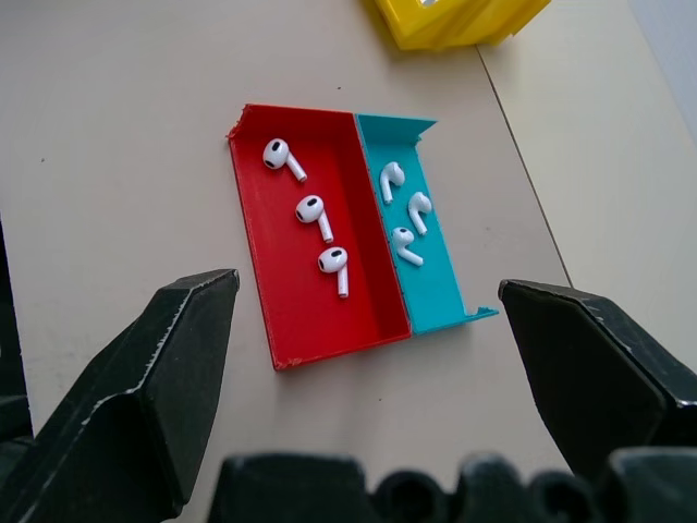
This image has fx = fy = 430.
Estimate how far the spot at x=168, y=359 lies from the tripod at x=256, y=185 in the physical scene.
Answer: No tripod in this image
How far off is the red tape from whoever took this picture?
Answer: No red tape visible
Is a blue tray in the frame?
Answer: Yes
Guess how far the red tray is from the lens.
Answer: Roughly 24.4 centimeters
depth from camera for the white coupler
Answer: Not in view
Does this frame include the earbuds?
Answer: Yes
